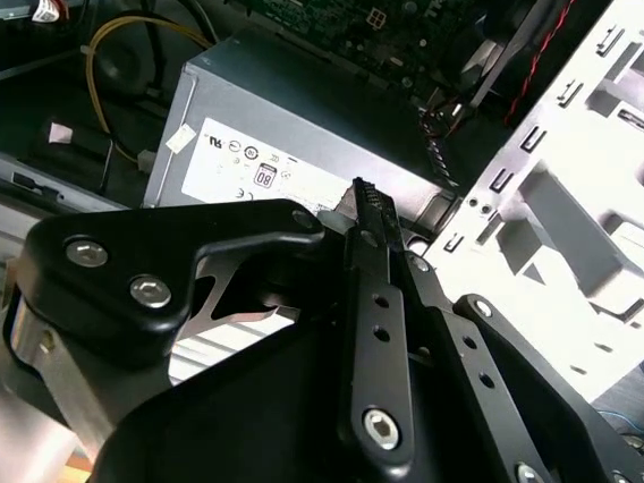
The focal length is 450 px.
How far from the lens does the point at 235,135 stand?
209mm

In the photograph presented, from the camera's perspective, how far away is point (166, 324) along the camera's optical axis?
0.072 m

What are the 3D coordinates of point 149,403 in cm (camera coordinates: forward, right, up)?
(6.4, -2.4, -2.3)

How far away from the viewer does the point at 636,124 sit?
32.0cm

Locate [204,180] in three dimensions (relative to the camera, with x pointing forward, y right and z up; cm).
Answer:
(22.2, -5.8, 3.0)

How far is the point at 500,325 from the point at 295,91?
0.553 ft

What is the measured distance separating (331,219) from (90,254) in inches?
2.79

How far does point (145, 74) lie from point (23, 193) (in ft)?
0.532

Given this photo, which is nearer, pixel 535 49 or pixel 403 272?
pixel 403 272

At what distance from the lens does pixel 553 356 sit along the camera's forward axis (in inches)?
19.14

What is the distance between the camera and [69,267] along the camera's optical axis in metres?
0.073

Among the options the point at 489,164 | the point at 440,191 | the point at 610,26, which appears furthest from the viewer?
the point at 440,191

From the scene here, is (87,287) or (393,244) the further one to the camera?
(393,244)

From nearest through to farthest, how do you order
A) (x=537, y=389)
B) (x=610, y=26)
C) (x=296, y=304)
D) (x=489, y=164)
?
(x=537, y=389) → (x=296, y=304) → (x=610, y=26) → (x=489, y=164)

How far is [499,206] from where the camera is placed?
8.05 inches

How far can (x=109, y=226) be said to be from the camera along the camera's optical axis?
0.280ft

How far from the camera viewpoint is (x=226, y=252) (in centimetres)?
9.5

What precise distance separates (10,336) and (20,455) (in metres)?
0.397

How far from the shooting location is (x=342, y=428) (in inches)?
2.44

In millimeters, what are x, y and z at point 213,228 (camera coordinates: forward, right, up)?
(97, -23, 3)

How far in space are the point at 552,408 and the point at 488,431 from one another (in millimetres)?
29

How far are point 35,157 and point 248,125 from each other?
108mm

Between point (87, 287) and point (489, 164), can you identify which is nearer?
point (87, 287)
